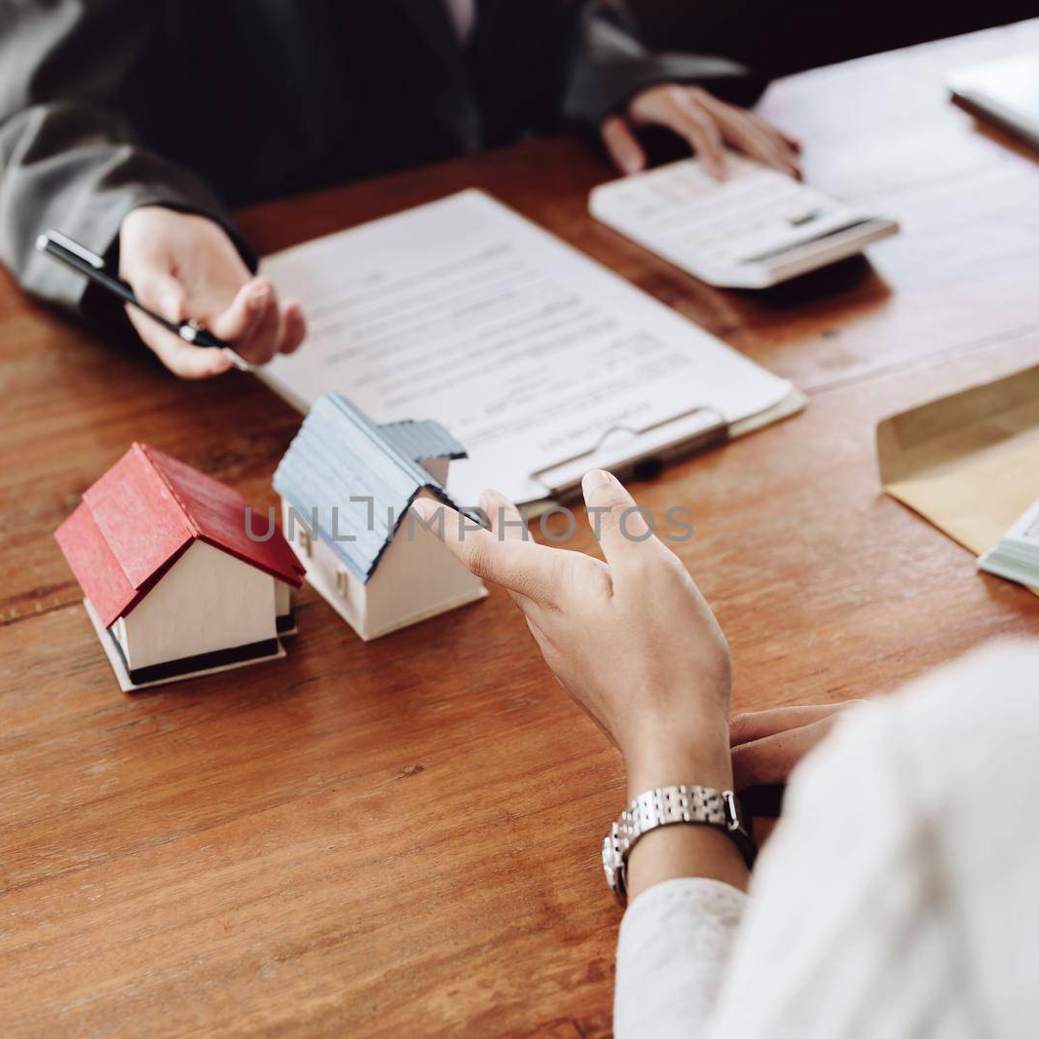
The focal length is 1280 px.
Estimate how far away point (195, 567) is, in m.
0.87
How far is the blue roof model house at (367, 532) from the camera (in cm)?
89.5
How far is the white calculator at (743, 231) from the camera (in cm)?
135.4
